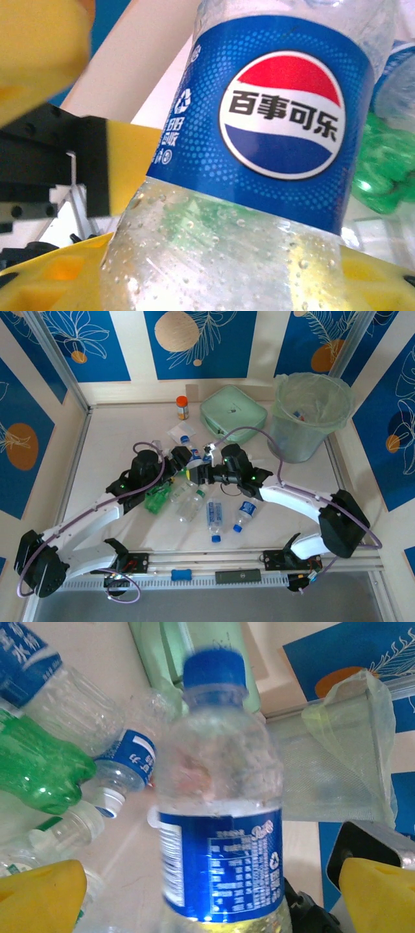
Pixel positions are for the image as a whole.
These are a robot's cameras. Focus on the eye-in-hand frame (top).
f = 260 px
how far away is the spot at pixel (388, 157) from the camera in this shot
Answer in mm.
Maybe 171 mm.
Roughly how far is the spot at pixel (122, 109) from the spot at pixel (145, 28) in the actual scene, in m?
It's about 0.194 m.
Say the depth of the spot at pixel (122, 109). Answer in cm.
About 62.4 cm.
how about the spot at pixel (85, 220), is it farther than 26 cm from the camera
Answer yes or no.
yes
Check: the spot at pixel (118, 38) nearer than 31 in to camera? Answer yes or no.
yes
